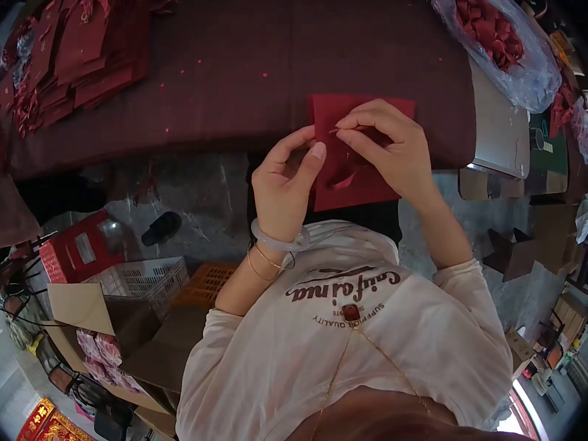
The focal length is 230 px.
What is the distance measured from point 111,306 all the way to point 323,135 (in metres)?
0.995

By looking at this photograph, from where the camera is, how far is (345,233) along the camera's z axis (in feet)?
1.425

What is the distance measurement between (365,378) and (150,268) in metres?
1.414

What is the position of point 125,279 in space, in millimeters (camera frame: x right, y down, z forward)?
(-1155, 407, 1189)

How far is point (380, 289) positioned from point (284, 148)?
196 millimetres

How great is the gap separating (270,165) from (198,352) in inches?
9.22

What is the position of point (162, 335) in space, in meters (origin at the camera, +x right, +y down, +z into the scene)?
(-0.461, 0.407, 0.623)

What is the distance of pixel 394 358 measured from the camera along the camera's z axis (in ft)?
0.550

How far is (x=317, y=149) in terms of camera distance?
0.219m

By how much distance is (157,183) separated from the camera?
1.034 metres

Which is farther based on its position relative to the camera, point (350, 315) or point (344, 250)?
point (344, 250)

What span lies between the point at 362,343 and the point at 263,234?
0.152 meters

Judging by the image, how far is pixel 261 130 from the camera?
0.263 m

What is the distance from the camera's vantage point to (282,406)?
0.139 metres

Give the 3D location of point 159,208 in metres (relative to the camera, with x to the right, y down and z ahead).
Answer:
(-0.731, -0.068, 1.075)

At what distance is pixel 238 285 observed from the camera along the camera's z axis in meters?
0.289

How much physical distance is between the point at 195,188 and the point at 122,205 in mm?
560

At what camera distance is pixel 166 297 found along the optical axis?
888mm

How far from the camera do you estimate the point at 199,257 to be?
3.878 ft
